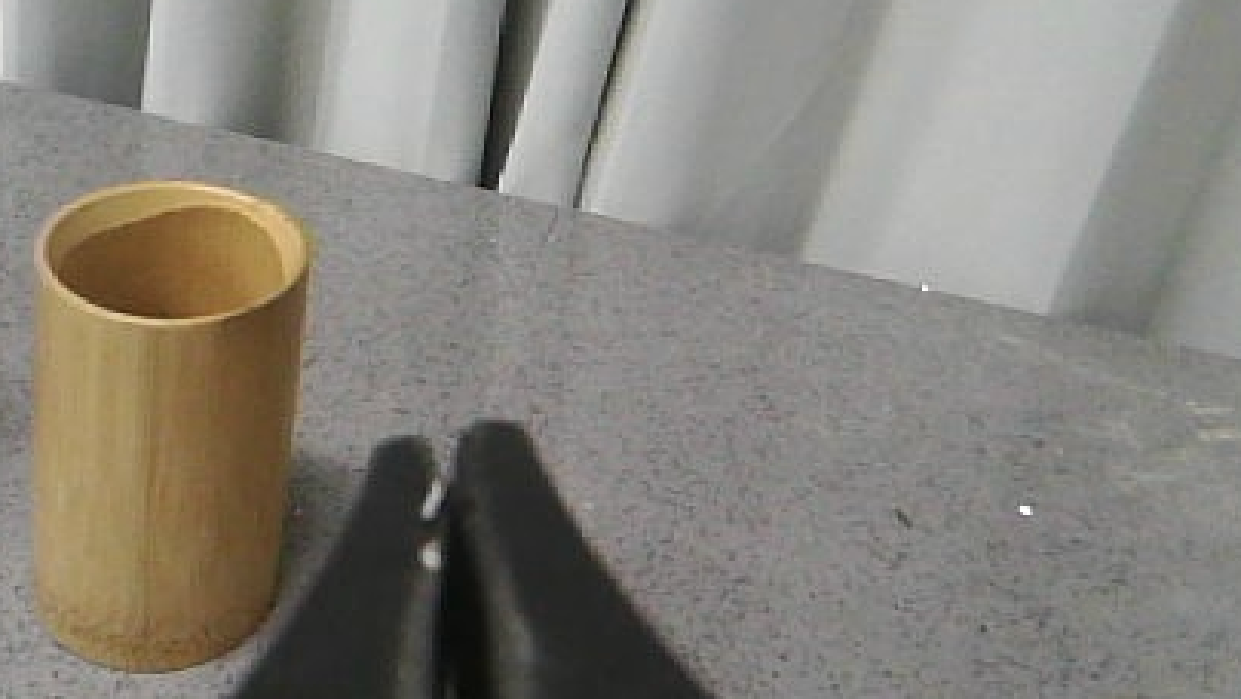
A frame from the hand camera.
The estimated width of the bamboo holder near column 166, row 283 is 7.4 cm.
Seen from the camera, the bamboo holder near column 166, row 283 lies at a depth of 48.4 cm.
